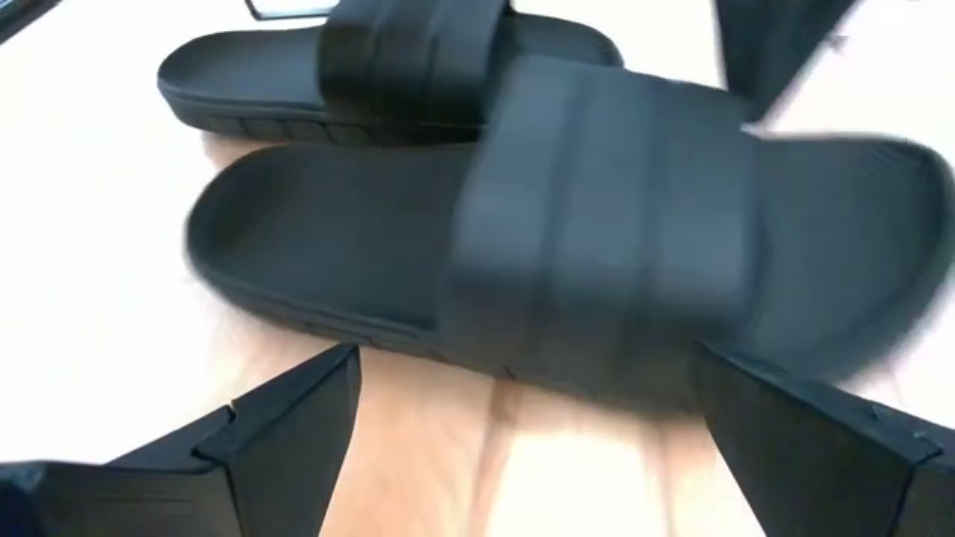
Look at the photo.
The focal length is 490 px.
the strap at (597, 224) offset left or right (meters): right: 0.02
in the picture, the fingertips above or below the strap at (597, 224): below
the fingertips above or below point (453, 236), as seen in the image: below
